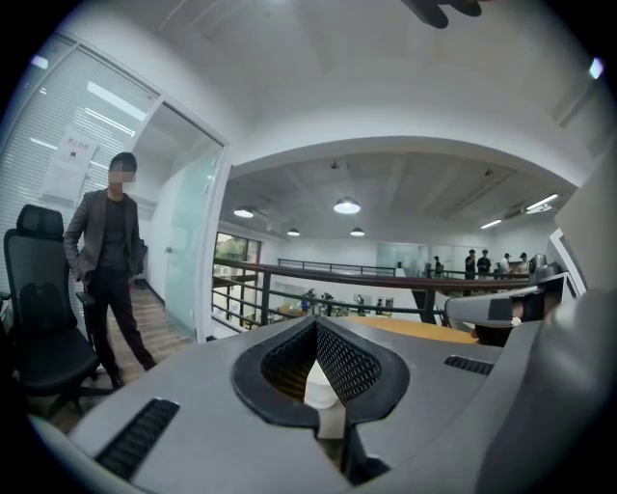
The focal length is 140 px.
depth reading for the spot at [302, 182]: 4.0 m
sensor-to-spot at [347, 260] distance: 6.1 m
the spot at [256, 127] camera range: 1.6 m
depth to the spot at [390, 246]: 5.9 m
